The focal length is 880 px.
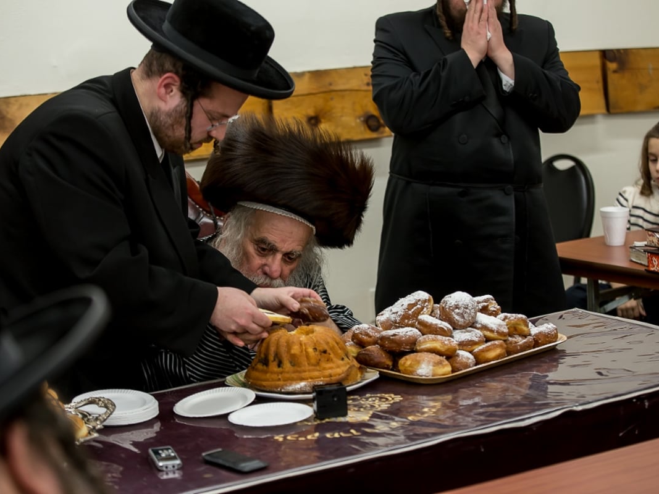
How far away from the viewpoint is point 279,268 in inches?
115

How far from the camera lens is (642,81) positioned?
6012 millimetres

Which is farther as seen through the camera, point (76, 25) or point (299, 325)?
point (76, 25)

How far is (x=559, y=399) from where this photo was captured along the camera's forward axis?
2001 mm

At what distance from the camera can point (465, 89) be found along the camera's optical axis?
3453 mm

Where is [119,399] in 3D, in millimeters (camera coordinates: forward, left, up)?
(2106, 503, -364)

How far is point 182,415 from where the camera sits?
204cm

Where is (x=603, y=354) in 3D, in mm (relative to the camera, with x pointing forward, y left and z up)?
(2369, -732, -289)

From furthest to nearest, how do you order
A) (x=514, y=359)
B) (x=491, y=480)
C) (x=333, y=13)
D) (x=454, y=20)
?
(x=333, y=13) > (x=454, y=20) > (x=514, y=359) > (x=491, y=480)

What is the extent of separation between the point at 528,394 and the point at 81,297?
1569mm

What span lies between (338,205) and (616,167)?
372 cm

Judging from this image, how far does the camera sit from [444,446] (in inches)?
70.3

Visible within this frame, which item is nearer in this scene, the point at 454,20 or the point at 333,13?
the point at 454,20

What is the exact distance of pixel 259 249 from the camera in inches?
114

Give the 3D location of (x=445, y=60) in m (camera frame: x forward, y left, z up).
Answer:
(3.46, -0.45, 0.73)

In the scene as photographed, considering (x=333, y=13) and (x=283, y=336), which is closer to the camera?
(x=283, y=336)

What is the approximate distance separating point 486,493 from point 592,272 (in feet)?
7.97

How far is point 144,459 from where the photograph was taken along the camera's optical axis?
1.77 metres

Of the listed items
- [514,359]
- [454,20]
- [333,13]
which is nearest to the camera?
[514,359]

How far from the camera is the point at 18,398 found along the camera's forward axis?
505 mm

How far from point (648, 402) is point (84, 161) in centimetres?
147

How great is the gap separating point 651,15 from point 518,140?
9.98ft

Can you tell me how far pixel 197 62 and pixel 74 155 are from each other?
386 mm
